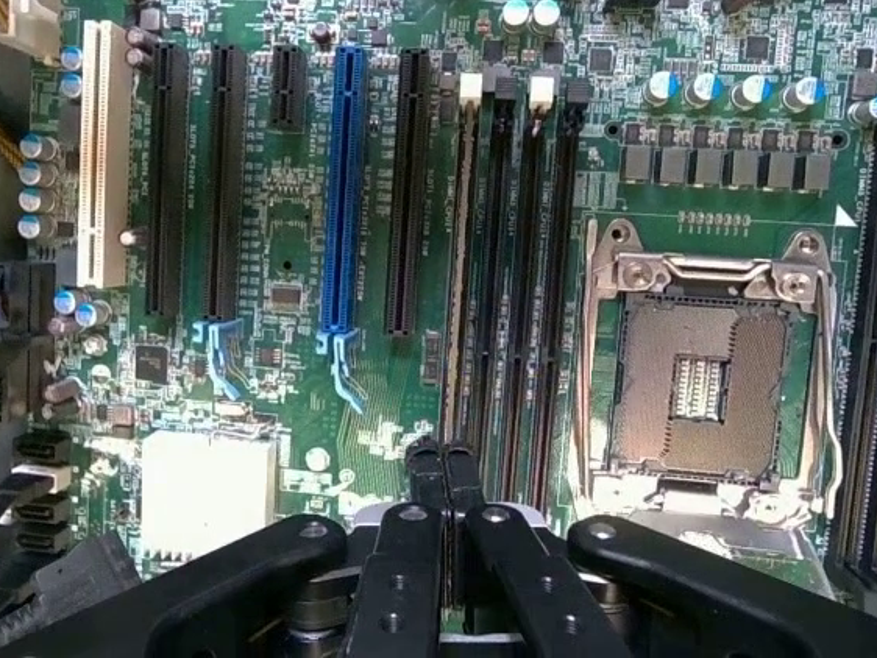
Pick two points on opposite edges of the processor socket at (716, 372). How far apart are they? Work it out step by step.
Physical size ≈ 7.6 cm
Endpoints: (576, 365), (833, 379)
Size in the image = √((833 - 576)² + (379 - 365)²) = 257 px
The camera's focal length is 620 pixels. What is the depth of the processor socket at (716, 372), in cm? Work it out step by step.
Distance from the camera = focal length · physical size / size in the image = 620 · 7.6 / 257 = 18.3 cm
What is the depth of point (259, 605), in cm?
9.1
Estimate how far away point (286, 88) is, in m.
0.20
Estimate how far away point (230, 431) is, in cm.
21.4
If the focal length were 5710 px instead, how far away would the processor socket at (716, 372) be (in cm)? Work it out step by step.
Distance from the camera = focal length · physical size / size in the image = 5710 · 7.6 / 257 = 168.9 cm
